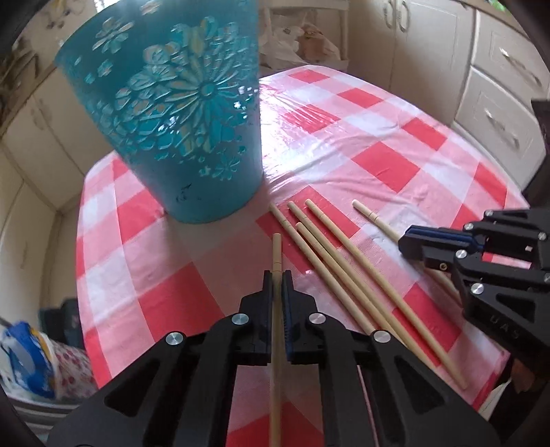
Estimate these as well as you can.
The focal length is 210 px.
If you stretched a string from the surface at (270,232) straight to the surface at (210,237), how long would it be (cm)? ~4.6 cm
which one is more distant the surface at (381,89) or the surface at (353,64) The surface at (353,64)
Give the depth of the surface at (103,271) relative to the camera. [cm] ~14.4 cm
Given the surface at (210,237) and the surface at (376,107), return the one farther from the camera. The surface at (376,107)
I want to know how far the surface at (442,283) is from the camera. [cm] ~11.4 cm
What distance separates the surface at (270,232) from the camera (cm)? ~15.4 cm
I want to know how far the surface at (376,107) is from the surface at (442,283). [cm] ~25.0 cm
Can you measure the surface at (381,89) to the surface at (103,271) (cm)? ~46.2 cm
